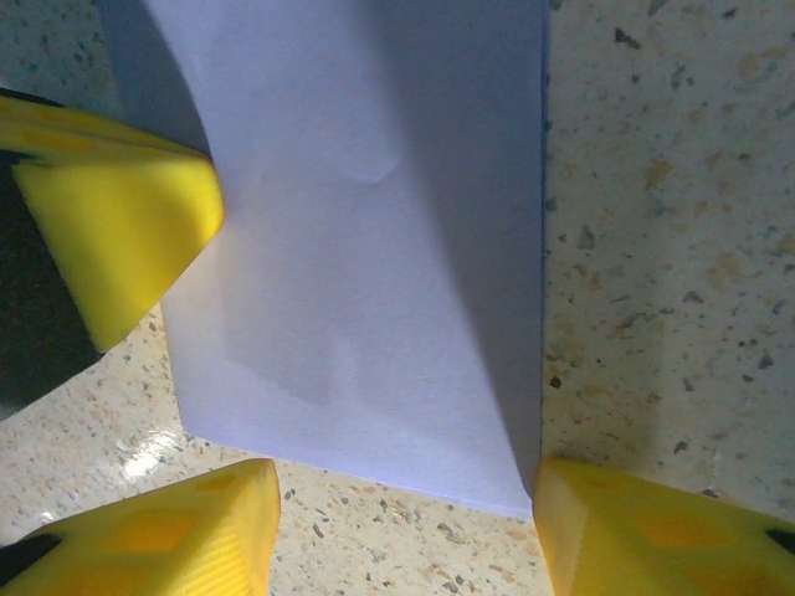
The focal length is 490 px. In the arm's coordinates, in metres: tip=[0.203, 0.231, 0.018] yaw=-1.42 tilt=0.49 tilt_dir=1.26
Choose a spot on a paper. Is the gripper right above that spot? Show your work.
Paper: pixel (354, 325)
Spot straight below the gripper: (428, 455)
Gap right in the picture ≈ -0.016 m
Gap up in the picture ≈ 0.027 m
Picture right, in the arm's axes = (cos(yaw), sin(yaw)) = (cos(-1.42), sin(-1.42)) = (0.150, -0.989)
Picture up, in the arm's axes = (-sin(yaw), cos(yaw)) = (0.989, 0.150)
Move = gap right · picture right + gap up · picture up = -0.016 · (0.150, -0.989) + 0.027 · (0.989, 0.150) = (0.024, 0.020) m
New position = tip + move = (0.203, 0.231) + (0.024, 0.020) = (0.227, 0.251) m
Length of the move = √(0.024² + 0.020²) = 0.031 m
Lined up (within 0.02 m)? 0.031 ≥ 0.02, so no
